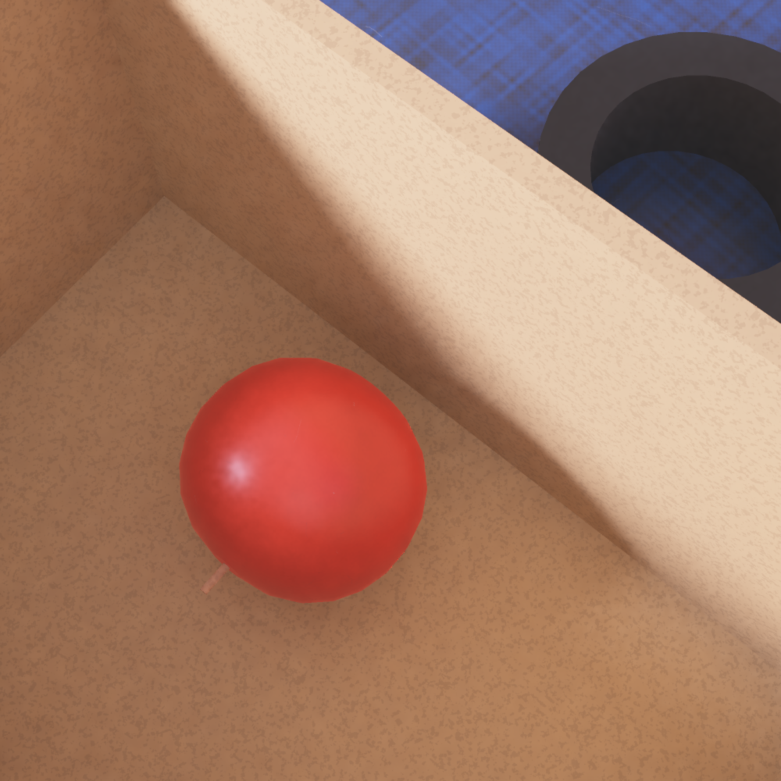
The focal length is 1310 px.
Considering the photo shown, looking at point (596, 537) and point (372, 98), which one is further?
point (596, 537)

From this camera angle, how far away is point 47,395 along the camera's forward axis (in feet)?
1.46

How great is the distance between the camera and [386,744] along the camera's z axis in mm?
405

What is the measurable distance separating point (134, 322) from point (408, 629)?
0.468ft

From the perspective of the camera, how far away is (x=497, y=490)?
0.43m

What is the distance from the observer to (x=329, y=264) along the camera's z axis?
40.9 cm

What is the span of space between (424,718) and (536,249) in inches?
6.76

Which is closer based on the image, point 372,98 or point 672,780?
point 372,98

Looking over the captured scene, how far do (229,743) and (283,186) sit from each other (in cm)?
17.1

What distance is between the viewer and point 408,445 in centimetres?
38.0

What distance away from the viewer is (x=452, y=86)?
0.49 m

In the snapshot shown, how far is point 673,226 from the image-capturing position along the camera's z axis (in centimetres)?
47.3

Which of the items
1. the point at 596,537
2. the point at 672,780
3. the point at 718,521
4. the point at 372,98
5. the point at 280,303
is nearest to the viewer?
the point at 372,98

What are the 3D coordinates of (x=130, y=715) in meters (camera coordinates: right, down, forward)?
(-0.081, 0.101, 0.408)

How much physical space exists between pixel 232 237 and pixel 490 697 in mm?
179

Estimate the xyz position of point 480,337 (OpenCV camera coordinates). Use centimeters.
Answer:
(2.5, -1.5, 36.9)

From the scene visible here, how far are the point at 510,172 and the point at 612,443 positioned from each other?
105 mm

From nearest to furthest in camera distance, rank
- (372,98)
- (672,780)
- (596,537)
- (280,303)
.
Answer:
(372,98)
(672,780)
(596,537)
(280,303)

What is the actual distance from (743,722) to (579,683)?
5.2cm

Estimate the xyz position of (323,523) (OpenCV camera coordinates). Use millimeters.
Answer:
(-18, 37, 361)

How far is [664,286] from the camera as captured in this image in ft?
0.91

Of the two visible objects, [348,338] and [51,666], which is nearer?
[51,666]

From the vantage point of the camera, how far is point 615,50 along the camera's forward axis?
1.453 feet
